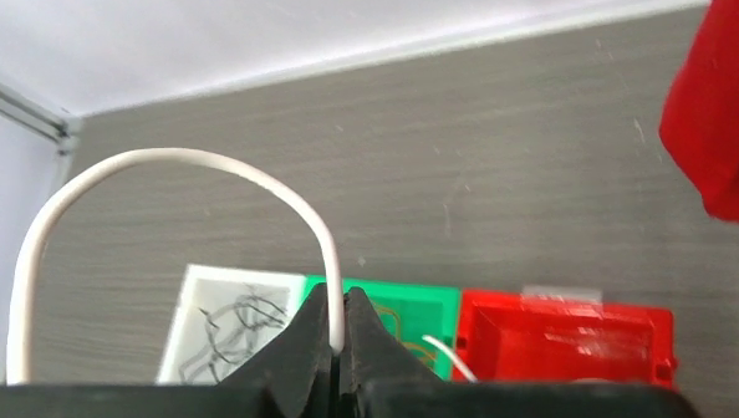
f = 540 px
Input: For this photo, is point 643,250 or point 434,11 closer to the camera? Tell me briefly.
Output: Should be point 643,250.
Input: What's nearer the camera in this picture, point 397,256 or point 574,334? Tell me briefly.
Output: Closer: point 574,334
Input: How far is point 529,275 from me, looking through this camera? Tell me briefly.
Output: Estimated at 41.5 cm.
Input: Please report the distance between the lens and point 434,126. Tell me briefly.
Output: Maybe 50.0 cm.
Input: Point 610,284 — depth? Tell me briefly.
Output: Close to 38.9 cm.
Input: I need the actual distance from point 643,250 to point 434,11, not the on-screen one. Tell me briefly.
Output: Best guess: 27.8 cm.
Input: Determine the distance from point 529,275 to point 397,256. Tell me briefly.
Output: ~11.1 cm
